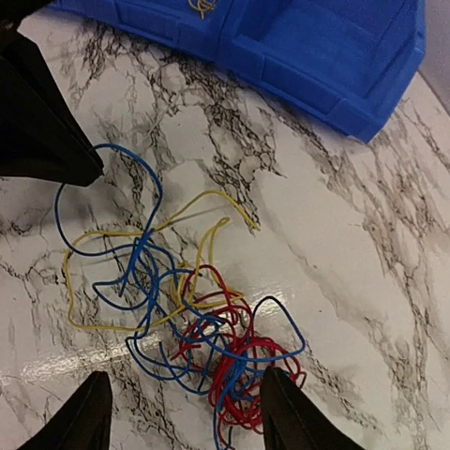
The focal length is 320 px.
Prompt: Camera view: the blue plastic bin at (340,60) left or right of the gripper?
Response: Should be right.

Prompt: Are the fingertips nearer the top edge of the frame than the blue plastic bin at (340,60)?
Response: No.

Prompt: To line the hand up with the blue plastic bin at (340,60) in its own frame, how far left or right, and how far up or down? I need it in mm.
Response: Go 178 millimeters to the right and 119 millimeters up.

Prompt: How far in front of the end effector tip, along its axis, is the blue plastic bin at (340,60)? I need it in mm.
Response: Something like 294 millimeters.

